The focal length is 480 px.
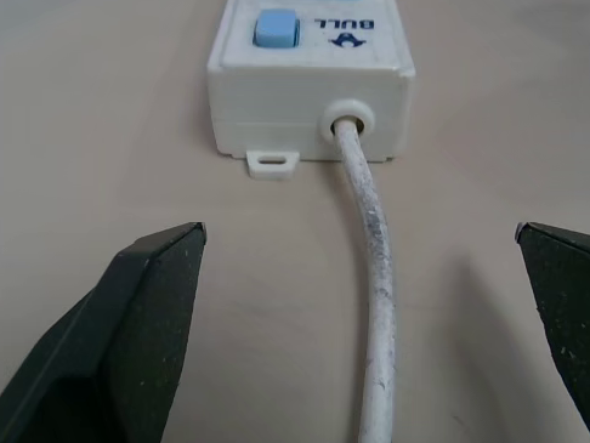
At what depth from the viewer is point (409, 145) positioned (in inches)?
5.92

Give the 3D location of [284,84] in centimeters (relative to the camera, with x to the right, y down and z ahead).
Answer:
(-0.3, -3.6, 12.3)

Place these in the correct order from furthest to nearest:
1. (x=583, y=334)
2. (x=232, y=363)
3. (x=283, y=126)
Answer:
1. (x=283, y=126)
2. (x=232, y=363)
3. (x=583, y=334)

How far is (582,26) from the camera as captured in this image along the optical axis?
0.21 m

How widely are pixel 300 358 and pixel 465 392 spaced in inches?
1.36

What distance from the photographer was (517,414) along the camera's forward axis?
95mm

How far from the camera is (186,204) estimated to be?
134 mm

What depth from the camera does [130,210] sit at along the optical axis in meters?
0.13

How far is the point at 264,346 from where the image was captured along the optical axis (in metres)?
0.10

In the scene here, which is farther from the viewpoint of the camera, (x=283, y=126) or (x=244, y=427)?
(x=283, y=126)

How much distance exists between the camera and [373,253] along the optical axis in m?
0.11

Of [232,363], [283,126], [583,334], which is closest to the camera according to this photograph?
[583,334]

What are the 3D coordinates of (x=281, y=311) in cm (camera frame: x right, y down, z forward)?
(-0.3, 2.0, 11.0)

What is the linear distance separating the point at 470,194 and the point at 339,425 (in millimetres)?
75

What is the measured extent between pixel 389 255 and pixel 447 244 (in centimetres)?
2.1

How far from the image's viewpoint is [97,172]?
14.3cm

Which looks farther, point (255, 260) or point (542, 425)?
point (255, 260)

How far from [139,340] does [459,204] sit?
0.312 feet

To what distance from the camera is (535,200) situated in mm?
133

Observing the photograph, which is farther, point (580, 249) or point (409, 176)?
point (409, 176)

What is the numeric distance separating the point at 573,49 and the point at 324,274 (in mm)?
158

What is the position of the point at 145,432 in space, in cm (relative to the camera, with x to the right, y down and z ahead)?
(-2.2, 3.0, 7.0)
